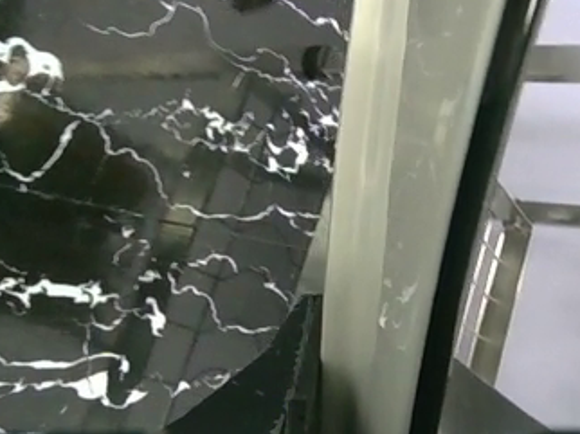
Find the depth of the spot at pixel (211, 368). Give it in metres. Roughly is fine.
0.43
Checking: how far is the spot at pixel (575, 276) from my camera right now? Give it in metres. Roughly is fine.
0.65
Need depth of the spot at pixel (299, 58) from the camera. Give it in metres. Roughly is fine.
0.47
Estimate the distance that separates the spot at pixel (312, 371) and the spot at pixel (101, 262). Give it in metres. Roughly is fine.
0.28
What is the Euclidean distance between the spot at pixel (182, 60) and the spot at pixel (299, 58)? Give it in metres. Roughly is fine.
0.10
